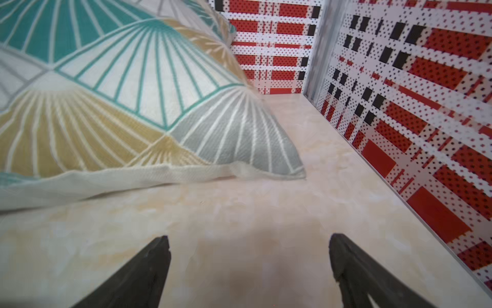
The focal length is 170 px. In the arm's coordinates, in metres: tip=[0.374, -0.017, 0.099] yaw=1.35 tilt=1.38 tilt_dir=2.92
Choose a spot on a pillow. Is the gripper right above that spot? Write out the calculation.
Pillow: pixel (120, 93)
Going straight down, the gripper lands at: (243, 302)
Error right in the picture ≈ -0.089 m
Error up in the picture ≈ 0.068 m
Picture right, in the arm's axes = (cos(yaw), sin(yaw)) = (cos(1.35), sin(1.35)) = (0.219, 0.976)
Picture up, in the arm's axes = (-sin(yaw), cos(yaw)) = (-0.976, 0.219)
Move = error right × picture right + error up × picture up = -0.089 × (0.219, 0.976) + 0.068 × (-0.976, 0.219) = (-0.086, -0.072) m
Target = tip + move = (0.374, -0.017) + (-0.086, -0.072) = (0.288, -0.089) m
Length of the move = √((-0.086)² + (-0.072)²) = 0.112 m
Lined up (within 0.02 m)? 0.112 ≥ 0.02, so no
